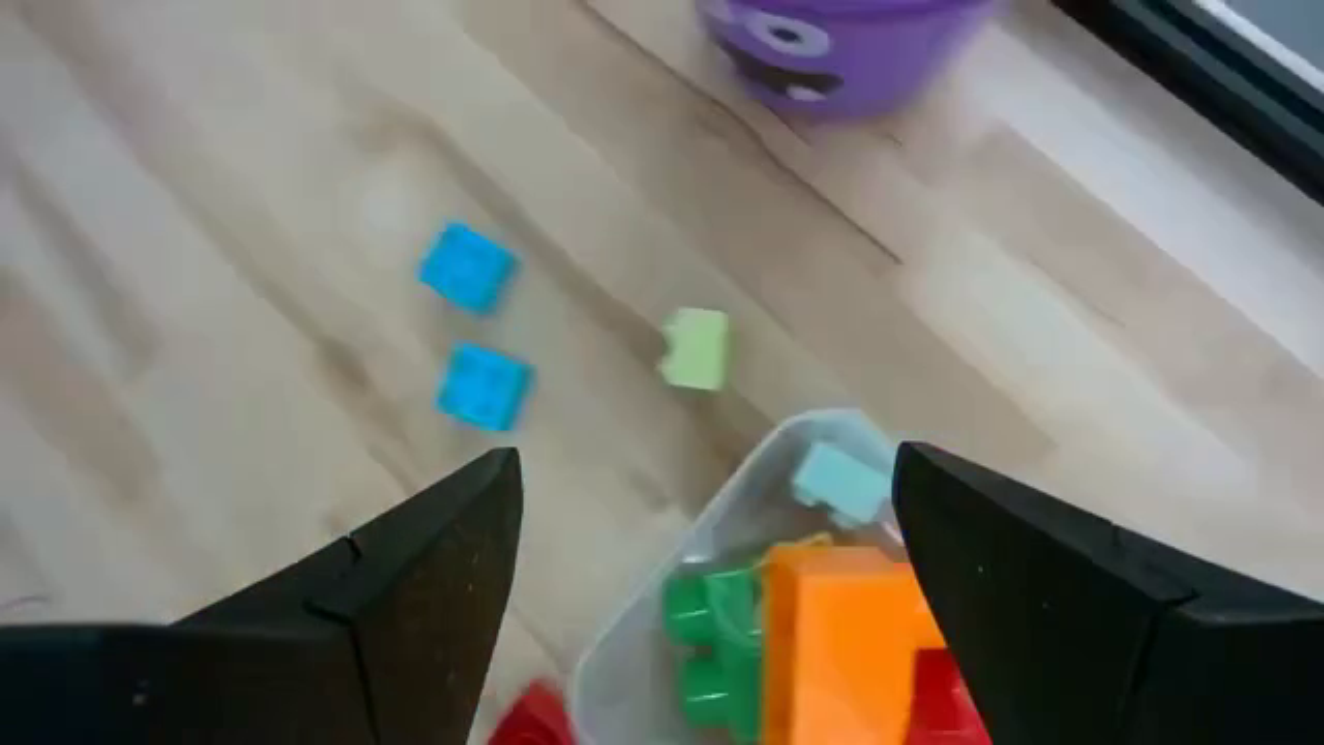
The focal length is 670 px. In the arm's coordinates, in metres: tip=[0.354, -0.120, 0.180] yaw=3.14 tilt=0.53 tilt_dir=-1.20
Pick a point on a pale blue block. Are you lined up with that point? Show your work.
Pale blue block: at (834, 483)
Where the gripper would land: (776, 471)
Gap right in the picture: about 0.023 m
Gap up in the picture: about -0.004 m
Picture right, in the arm's axes = (cos(yaw), sin(yaw)) = (cos(3.14), sin(3.14)) = (-1.000, 0.002)
Picture up, in the arm's axes = (-sin(yaw), cos(yaw)) = (-0.002, -1.000)
Move = gap right * picture right + gap up * picture up = 0.023 * (-1.000, 0.002) + (-0.004) * (-0.002, -1.000) = (-0.023, 0.004) m
Target = tip + move = (0.354, -0.120) + (-0.023, 0.004) = (0.331, -0.116) m
Length of the move = sqrt((-0.023)^2 + 0.004^2) = 0.023 m
Lined up (within 0.02 m)? 0.023 >= 0.02, so no
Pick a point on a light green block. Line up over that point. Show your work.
Light green block: at (691, 369)
Where the gripper would land: (776, 471)
Gap right in the picture: about -0.031 m
Gap up in the picture: about 0.041 m
Picture right, in the arm's axes = (cos(yaw), sin(yaw)) = (cos(3.14), sin(3.14)) = (-1.000, 0.002)
Picture up, in the arm's axes = (-sin(yaw), cos(yaw)) = (-0.002, -1.000)
Move = gap right * picture right + gap up * picture up = -0.031 * (-1.000, 0.002) + 0.041 * (-0.002, -1.000) = (0.031, -0.041) m
Target = tip + move = (0.354, -0.120) + (0.031, -0.041) = (0.385, -0.161) m
Length of the move = sqrt(0.031^2 + (-0.041)^2) = 0.051 m
Lined up before the move (within 0.02 m)? 0.051 >= 0.02, so no
